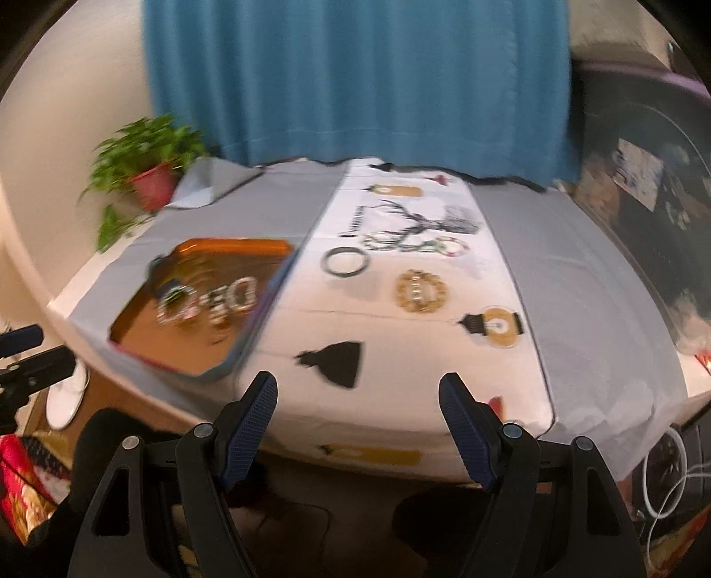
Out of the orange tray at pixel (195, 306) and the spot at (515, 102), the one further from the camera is the spot at (515, 102).
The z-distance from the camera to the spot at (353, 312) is 12 inches.
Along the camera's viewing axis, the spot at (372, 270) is 15 inches out.
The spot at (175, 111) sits 23 inches from the camera.
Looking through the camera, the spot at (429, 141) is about 23 inches away.
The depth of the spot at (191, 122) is 24 inches.
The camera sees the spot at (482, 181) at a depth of 25 inches.
